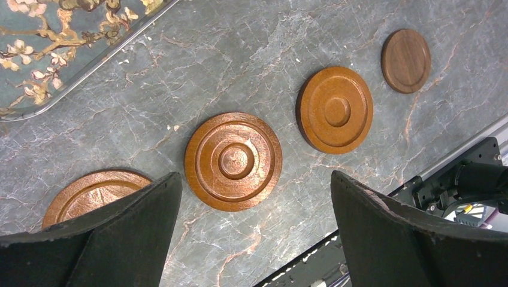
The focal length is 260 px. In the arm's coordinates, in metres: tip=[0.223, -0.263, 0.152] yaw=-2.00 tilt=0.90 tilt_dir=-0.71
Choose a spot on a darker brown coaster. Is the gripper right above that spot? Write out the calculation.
Darker brown coaster: at (233, 152)
Going straight down, the gripper lands at: (214, 158)
Error right in the picture ≈ 0.022 m
Error up in the picture ≈ 0.006 m
Picture right, in the arm's axes = (cos(yaw), sin(yaw)) = (cos(-2.00), sin(-2.00)) = (-0.416, -0.909)
Picture up, in the arm's axes = (-sin(yaw), cos(yaw)) = (0.909, -0.416)
Move = error right * picture right + error up * picture up = 0.022 * (-0.416, -0.909) + 0.006 * (0.909, -0.416) = (-0.004, -0.022) m
Goal = tip + move = (0.223, -0.263) + (-0.004, -0.022) = (0.219, -0.285) m
Length of the move = sqrt((-0.004)^2 + (-0.022)^2) = 0.022 m
Lined up (within 0.02 m)? 0.022 >= 0.02, so no
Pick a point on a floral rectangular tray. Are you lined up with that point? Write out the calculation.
Floral rectangular tray: at (62, 35)
Going straight down, the gripper lands at: (214, 158)
Error right in the picture ≈ -0.133 m
Error up in the picture ≈ 0.114 m
Picture right, in the arm's axes = (cos(yaw), sin(yaw)) = (cos(-2.00), sin(-2.00)) = (-0.416, -0.909)
Picture up, in the arm's axes = (-sin(yaw), cos(yaw)) = (0.909, -0.416)
Move = error right * picture right + error up * picture up = -0.133 * (-0.416, -0.909) + 0.114 * (0.909, -0.416) = (0.159, 0.073) m
Goal = tip + move = (0.223, -0.263) + (0.159, 0.073) = (0.382, -0.190) m
Length of the move = sqrt(0.159^2 + 0.073^2) = 0.175 m
Lined up (within 0.02 m)? 0.175 >= 0.02, so no
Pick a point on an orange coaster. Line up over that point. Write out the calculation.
Orange coaster: at (333, 103)
Going straight down, the gripper lands at: (214, 158)
Error right in the picture ≈ 0.151 m
Error up in the picture ≈ 0.065 m
Picture right, in the arm's axes = (cos(yaw), sin(yaw)) = (cos(-2.00), sin(-2.00)) = (-0.416, -0.909)
Picture up, in the arm's axes = (-sin(yaw), cos(yaw)) = (0.909, -0.416)
Move = error right * picture right + error up * picture up = 0.151 * (-0.416, -0.909) + 0.065 * (0.909, -0.416) = (-0.004, -0.164) m
Goal = tip + move = (0.223, -0.263) + (-0.004, -0.164) = (0.219, -0.427) m
Length of the move = sqrt((-0.004)^2 + (-0.164)^2) = 0.164 m
Lined up before the move (within 0.02 m)? 0.164 >= 0.02, so no
